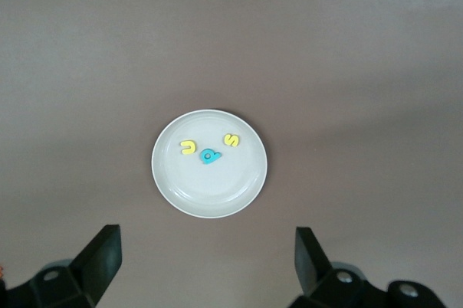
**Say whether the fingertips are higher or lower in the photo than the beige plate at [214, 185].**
lower

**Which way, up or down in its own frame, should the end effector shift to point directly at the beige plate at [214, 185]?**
down

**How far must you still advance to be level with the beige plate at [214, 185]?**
36.5 centimeters

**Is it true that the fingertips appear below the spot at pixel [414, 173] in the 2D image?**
yes

